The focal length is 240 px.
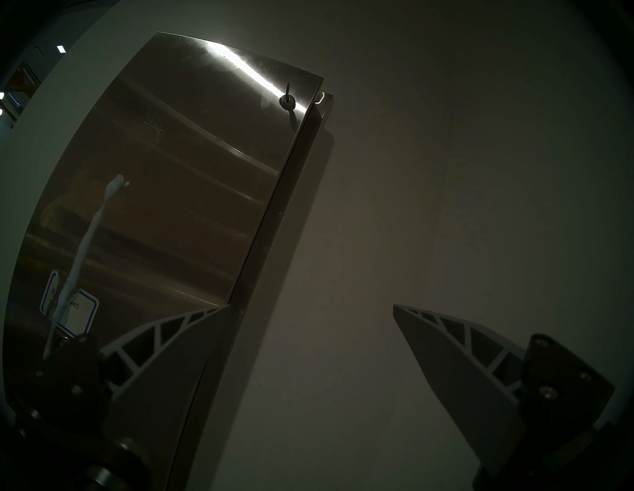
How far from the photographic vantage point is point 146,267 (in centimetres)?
25.7

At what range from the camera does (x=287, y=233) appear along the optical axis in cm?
35.1

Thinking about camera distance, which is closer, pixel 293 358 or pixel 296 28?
pixel 293 358

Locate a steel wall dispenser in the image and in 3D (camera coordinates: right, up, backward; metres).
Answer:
[178, 206], at (-0.160, 0.044, -0.276)

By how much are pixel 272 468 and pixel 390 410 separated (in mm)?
184

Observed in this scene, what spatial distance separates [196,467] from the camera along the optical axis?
0.26 meters

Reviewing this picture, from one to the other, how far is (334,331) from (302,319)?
4.9 centimetres

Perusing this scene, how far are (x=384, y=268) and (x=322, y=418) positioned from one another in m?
0.23

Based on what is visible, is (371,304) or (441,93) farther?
(441,93)

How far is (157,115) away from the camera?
0.960 feet

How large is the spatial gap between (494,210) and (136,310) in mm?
528

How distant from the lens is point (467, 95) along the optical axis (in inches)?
18.36

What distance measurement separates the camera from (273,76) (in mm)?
333

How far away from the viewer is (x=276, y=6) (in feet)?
1.45

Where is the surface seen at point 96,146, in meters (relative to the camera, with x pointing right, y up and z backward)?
(-0.290, 0.131, -0.270)

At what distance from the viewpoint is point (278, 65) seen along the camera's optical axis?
1.107 feet

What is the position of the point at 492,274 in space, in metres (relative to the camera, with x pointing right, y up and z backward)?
(0.267, -0.047, -0.330)

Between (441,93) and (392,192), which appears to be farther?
(441,93)
